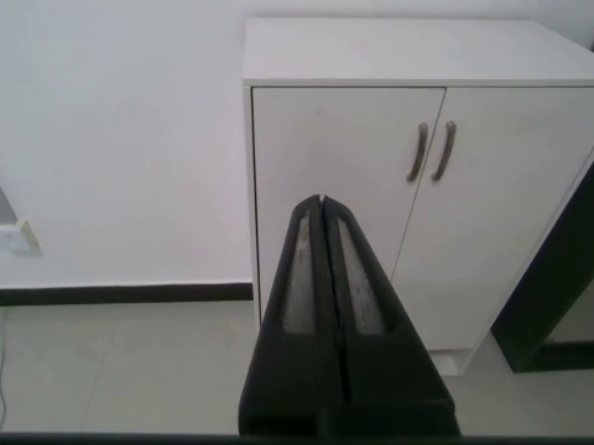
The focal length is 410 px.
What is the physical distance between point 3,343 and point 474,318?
4.429 feet

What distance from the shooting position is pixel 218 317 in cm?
130.2

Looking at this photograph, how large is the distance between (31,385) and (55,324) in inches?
7.61

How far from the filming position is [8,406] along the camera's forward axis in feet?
3.536

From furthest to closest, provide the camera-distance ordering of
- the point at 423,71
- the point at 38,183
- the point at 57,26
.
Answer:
the point at 38,183
the point at 57,26
the point at 423,71

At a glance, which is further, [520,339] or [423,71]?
[520,339]

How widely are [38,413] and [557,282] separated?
54.90 inches

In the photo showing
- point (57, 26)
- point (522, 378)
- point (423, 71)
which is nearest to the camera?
point (423, 71)

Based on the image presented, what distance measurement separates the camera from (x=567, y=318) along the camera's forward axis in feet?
3.378

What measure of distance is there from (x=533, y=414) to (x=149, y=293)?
1196 mm

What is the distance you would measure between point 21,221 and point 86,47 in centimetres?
54.3

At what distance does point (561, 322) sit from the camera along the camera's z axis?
3.413 ft

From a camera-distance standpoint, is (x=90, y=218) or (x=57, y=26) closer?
(x=57, y=26)

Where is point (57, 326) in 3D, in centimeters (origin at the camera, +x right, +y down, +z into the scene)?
(-75.2, 32.8, 124.9)

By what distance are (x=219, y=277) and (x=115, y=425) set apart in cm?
49.5

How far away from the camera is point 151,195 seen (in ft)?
3.495

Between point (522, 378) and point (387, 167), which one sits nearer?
point (387, 167)

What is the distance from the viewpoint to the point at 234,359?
1209 millimetres

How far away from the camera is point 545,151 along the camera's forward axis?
2.243ft

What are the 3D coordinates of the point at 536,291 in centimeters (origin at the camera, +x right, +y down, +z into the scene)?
(63.9, 18.4, 109.0)

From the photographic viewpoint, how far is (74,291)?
4.165 feet

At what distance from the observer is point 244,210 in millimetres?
1121

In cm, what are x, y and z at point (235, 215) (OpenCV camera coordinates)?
(-17.1, -1.9, 113.2)
